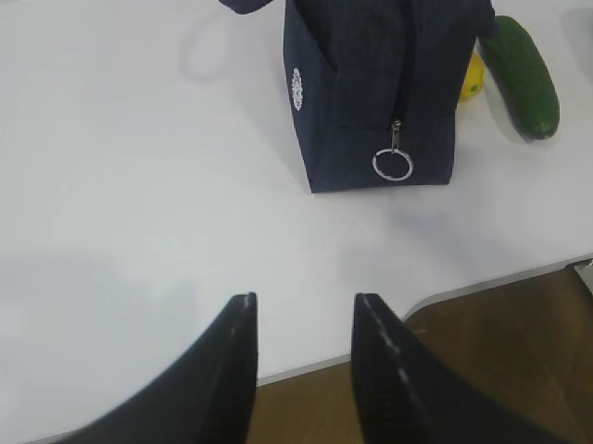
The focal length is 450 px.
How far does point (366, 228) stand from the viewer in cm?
38.4

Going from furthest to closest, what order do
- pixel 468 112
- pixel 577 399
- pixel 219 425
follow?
1. pixel 577 399
2. pixel 468 112
3. pixel 219 425

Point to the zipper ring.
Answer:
(391, 166)

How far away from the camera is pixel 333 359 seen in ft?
1.07

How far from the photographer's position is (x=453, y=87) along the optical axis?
31.5cm

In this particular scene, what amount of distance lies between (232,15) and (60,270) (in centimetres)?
37.0

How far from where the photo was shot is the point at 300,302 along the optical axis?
35.1 cm

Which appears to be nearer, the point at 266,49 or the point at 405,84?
the point at 405,84

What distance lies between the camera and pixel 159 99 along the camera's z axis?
0.50m

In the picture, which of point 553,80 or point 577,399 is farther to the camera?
point 577,399

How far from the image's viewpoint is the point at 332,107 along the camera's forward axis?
1.069ft

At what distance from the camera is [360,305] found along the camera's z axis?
0.11 meters

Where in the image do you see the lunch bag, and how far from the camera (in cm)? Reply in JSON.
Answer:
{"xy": [371, 83], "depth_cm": 30.3}

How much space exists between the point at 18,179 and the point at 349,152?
12.72 inches

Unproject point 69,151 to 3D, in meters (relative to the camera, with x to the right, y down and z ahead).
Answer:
(-0.228, -0.056, 0.461)

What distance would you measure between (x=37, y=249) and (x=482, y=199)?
385 mm

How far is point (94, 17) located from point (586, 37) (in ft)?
1.92

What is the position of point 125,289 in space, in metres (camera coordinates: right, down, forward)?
(-0.138, 0.066, 0.370)

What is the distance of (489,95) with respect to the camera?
461 millimetres
